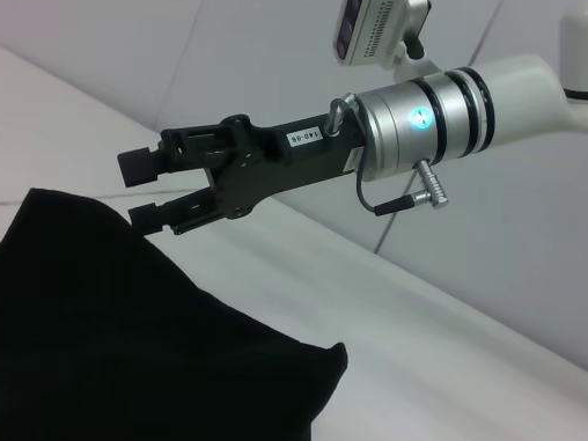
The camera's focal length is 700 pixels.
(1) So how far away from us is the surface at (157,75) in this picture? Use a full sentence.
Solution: The distance from the camera to the surface at (157,75) is 0.989 m.
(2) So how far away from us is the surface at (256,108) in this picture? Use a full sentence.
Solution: The distance from the camera to the surface at (256,108) is 0.944 m.
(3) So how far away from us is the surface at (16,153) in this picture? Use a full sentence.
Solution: The distance from the camera to the surface at (16,153) is 0.662 m.
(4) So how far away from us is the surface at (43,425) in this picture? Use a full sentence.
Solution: The distance from the camera to the surface at (43,425) is 0.323 m.
